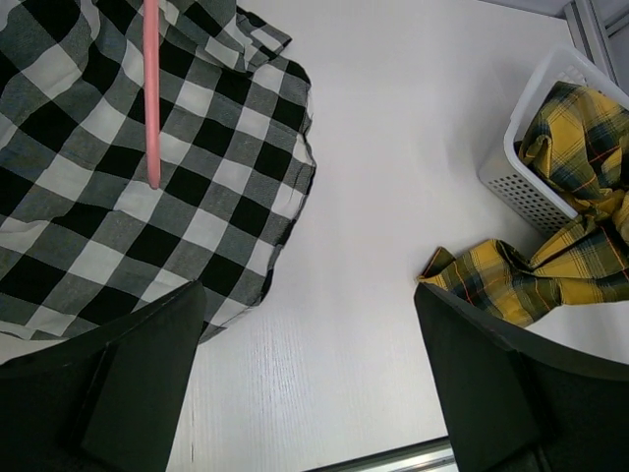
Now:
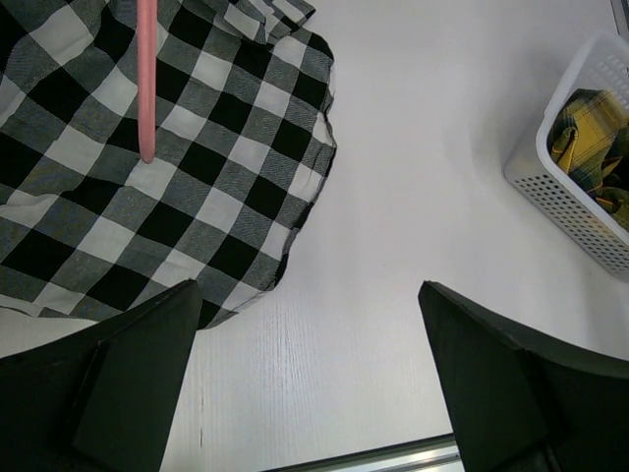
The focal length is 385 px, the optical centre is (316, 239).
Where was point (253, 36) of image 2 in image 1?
[233, 65]
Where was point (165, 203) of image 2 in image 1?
[153, 225]
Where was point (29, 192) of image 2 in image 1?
[21, 219]
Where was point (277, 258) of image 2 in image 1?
[263, 274]
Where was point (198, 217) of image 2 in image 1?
[184, 238]
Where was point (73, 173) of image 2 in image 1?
[63, 199]
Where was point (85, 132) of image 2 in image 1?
[75, 160]
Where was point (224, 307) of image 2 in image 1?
[212, 323]
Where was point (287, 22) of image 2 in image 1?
[265, 51]
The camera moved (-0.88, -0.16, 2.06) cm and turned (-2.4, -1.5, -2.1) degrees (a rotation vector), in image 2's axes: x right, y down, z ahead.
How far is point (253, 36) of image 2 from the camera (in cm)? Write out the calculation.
Same point in image 1: (233, 65)
Lens distortion: small
Without the rotation = (233, 65) rotated by (2.4, 1.5, 2.1) degrees = (249, 43)
Disparity in y = 43 - 36 = 7 px, too small to triangulate
Depth by eye: about 44.6 cm
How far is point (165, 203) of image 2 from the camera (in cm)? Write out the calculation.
Same point in image 1: (153, 225)
Lens distortion: small
Without the rotation = (153, 225) rotated by (2.4, 1.5, 2.1) degrees = (165, 203)
Disparity in x = 165 - 165 = 0 px, too small to triangulate
Depth by eye: about 39.7 cm
